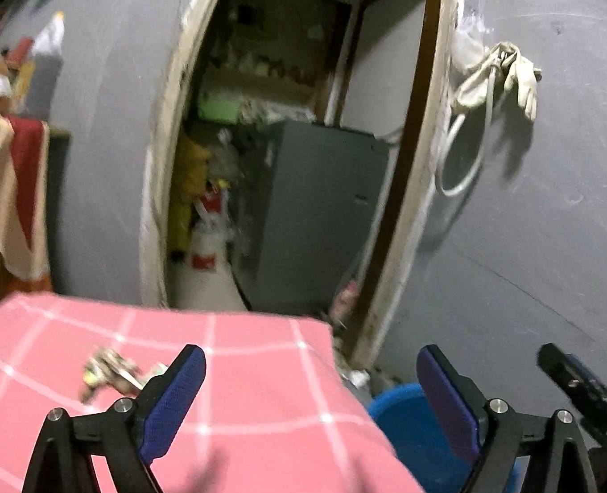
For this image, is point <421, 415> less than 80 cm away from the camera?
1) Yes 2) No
1

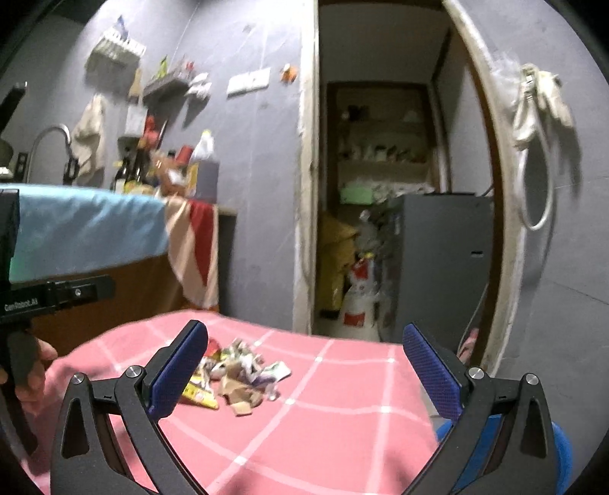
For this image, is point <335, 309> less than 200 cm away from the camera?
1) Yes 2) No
1

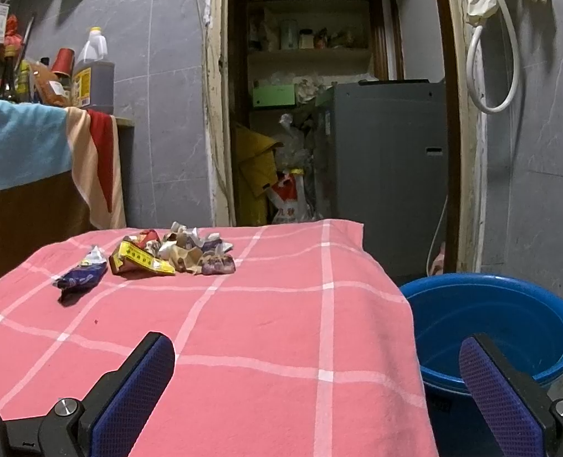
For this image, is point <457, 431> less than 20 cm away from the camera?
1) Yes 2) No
2

